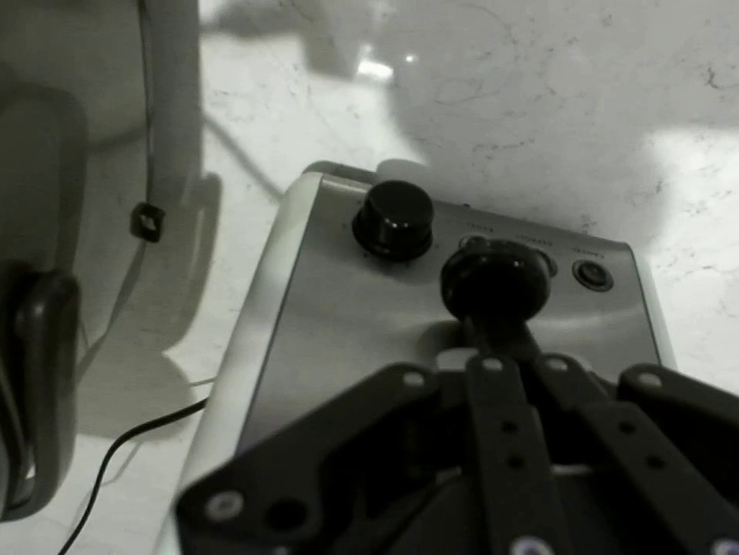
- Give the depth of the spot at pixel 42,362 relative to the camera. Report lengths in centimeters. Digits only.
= 15.0
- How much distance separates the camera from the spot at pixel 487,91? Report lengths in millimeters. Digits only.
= 218
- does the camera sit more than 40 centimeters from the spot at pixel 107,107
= no
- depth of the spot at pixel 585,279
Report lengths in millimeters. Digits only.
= 211
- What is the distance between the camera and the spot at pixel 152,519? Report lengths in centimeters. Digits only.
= 64.9
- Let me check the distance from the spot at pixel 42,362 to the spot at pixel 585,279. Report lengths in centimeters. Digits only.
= 17.9
